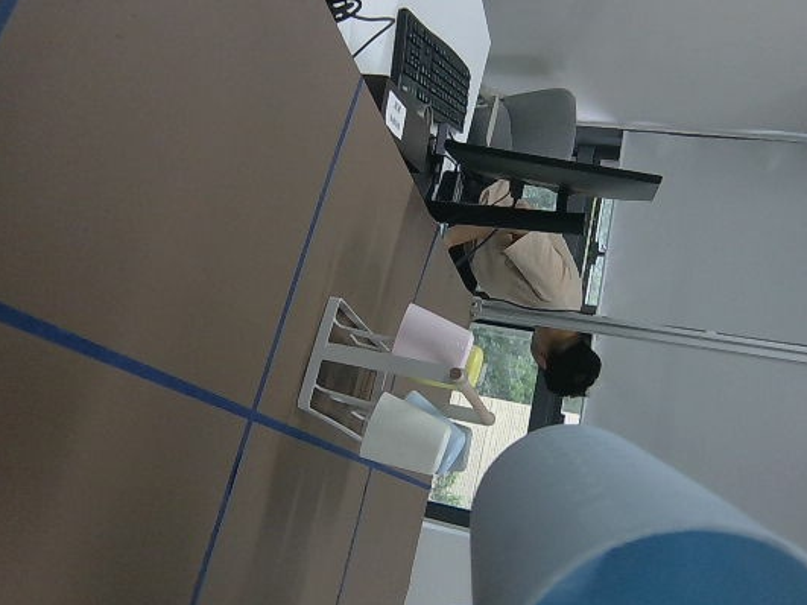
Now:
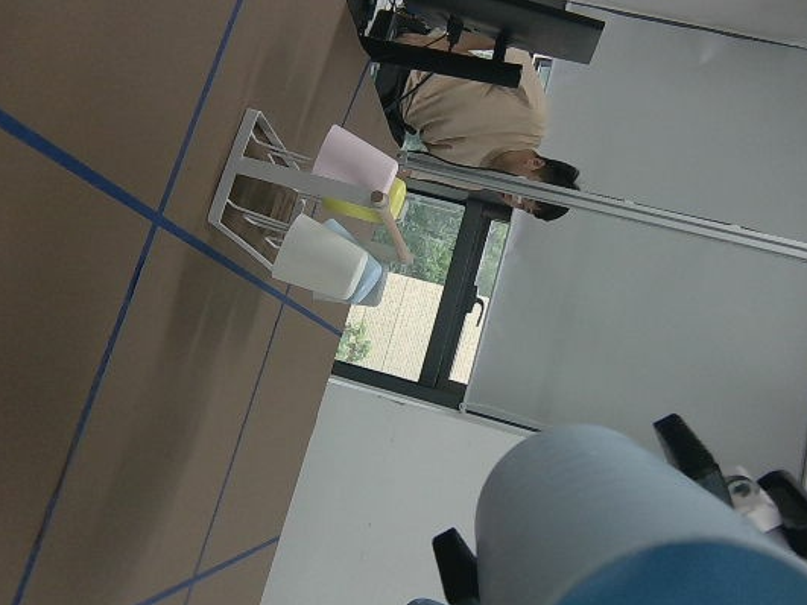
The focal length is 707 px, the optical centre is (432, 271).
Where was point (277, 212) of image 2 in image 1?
[360, 385]
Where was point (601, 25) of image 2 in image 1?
[657, 179]
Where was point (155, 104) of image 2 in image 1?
[248, 314]
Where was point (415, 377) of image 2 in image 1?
hidden
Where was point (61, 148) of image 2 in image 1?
[168, 372]
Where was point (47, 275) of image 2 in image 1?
[157, 489]
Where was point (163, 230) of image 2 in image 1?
[258, 424]
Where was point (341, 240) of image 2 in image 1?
[424, 416]
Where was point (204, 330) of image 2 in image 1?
[297, 511]
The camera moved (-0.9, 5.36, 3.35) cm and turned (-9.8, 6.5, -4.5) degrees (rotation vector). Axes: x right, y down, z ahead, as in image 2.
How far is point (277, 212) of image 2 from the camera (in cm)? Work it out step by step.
In image 1: (360, 385)
Lens distortion: small
Corrected for the turn = (360, 385) rotated by (9.8, -6.5, 4.5) degrees = (275, 255)
Disparity in y = 255 - 212 = 43 px
Pixels from centre = 255 - 271 = -16 px
Depth = (focal length * move down - pixels from centre * move ahead) / disparity = (707 * 5.36 - (-16) * 3.35) / 43 = (3789.52 - (-53.6)) / 43 = 3843.12 / 43 = 89.4 cm
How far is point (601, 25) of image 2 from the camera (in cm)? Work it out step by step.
In image 1: (657, 179)
Lens distortion: small
Corrected for the turn = (657, 179) rotated by (9.8, -6.5, 4.5) degrees = (589, 72)
Disparity in y = 72 - 25 = 47 px
Pixels from centre = 72 - 271 = -199 px
Depth = (focal length * move down - pixels from centre * move ahead) / disparity = (707 * 5.36 - (-199) * 3.35) / 47 = (3789.52 - (-666.65)) / 47 = 4456.17 / 47 = 94.8 cm
